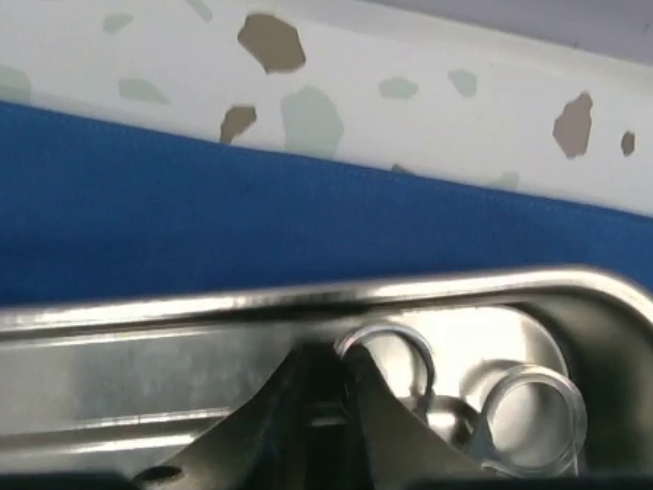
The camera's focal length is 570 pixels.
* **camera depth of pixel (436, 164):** 16.7 cm
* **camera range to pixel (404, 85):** 16.9 cm
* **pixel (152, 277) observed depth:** 15.5 cm
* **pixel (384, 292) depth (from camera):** 13.6 cm
